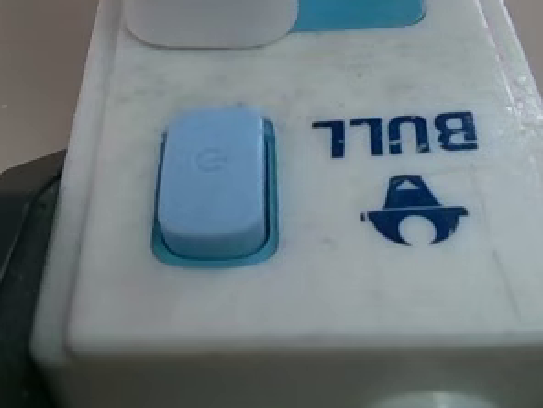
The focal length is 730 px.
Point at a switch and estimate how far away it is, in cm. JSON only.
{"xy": [213, 181], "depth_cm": 7.4}
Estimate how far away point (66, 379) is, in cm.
6.9
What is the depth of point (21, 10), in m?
0.15
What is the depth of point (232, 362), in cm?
6.7
